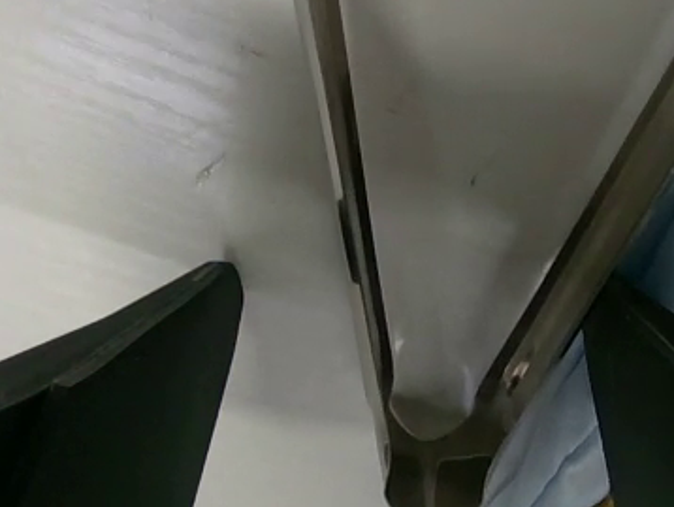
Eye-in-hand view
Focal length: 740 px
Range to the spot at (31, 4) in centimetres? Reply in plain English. Its depth is about 13.0 centimetres.
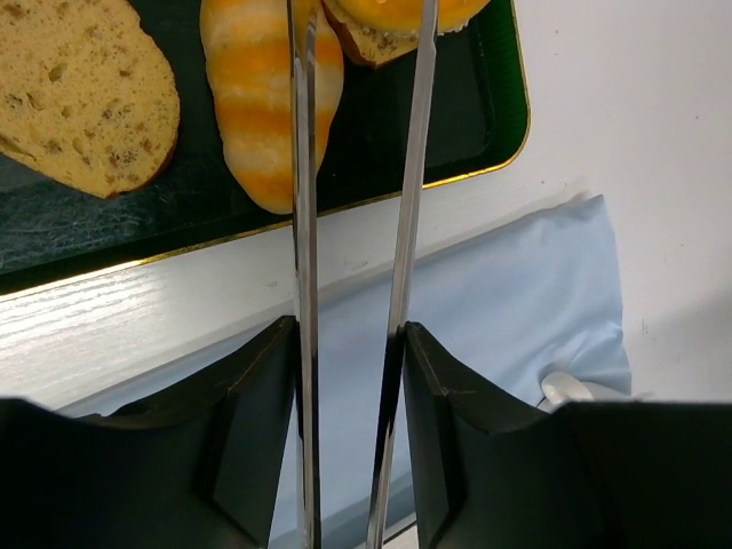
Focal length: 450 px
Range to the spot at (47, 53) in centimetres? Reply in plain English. Its depth is about 16.8 centimetres.
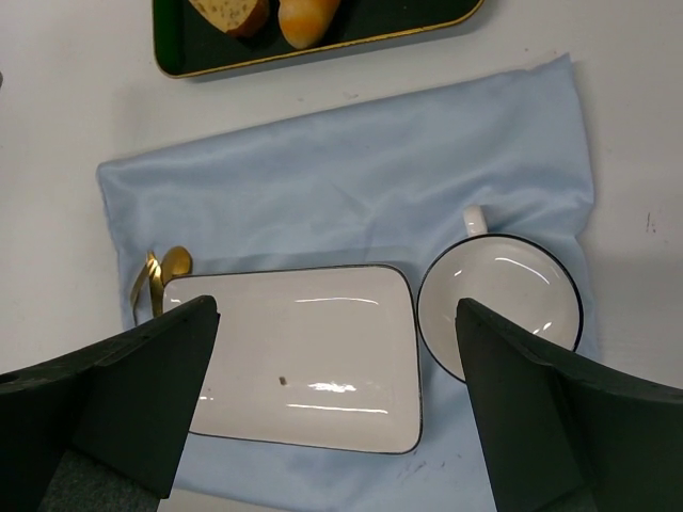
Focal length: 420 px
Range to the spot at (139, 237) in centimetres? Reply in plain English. Its depth is about 44.6 centimetres.
